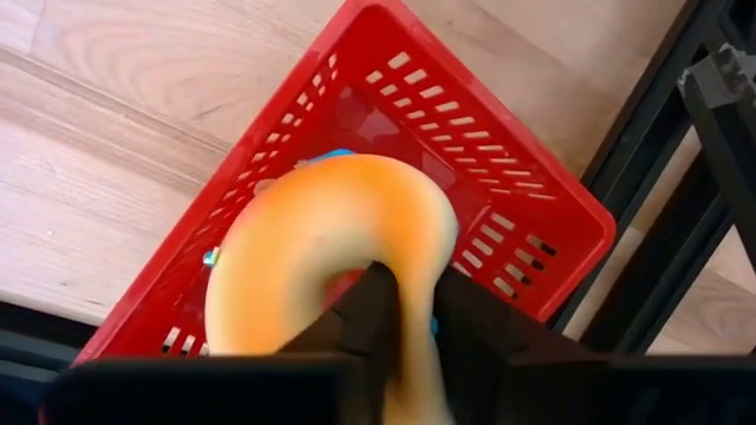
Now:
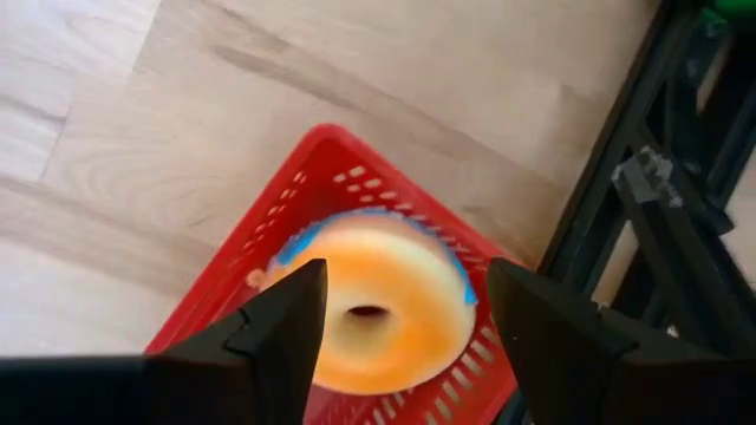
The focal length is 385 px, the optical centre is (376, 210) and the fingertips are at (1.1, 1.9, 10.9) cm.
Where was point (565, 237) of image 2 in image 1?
[609, 157]
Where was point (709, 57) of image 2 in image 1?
out of view
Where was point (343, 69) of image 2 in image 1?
out of view
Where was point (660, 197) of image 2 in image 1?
[741, 98]
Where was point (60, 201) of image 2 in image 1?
[55, 75]
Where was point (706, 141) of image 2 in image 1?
out of view
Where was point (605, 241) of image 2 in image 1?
[654, 162]
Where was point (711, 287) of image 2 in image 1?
out of view
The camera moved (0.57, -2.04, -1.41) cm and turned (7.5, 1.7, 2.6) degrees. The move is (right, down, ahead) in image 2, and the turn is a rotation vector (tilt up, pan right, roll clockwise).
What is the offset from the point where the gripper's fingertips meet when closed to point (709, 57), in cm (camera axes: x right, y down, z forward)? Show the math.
Same point in image 1: out of view, so can't triangulate
Depth by eye ≈ 18.1 cm
Right of the camera ≈ 15.8 cm
Down from the camera ≈ -7.3 cm
Offset = (right, down, depth) − fingertips = (15.8, -7.3, 18.1) − (1.1, 1.9, 10.9) = (14.7, -9.2, 7.2) cm
Would closing now pinch that exact spot? no
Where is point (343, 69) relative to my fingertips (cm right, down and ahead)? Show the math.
Same point in image 1: out of view, so can't triangulate
Depth by eye ≈ 16.3 cm
Right of the camera = (x − centre x) × depth / focal length = (343 − 376) × 16.3 / 385 = -1.4 cm
Down from the camera = (y − centre y) × depth / focal length = (69 − 210) × 16.3 / 385 = -6.0 cm
Offset = (right, down, depth) − fingertips = (-1.4, -6.0, 16.3) − (1.1, 1.9, 10.9) = (-2.5, -7.9, 5.4) cm
Would closing now pinch that exact spot? no
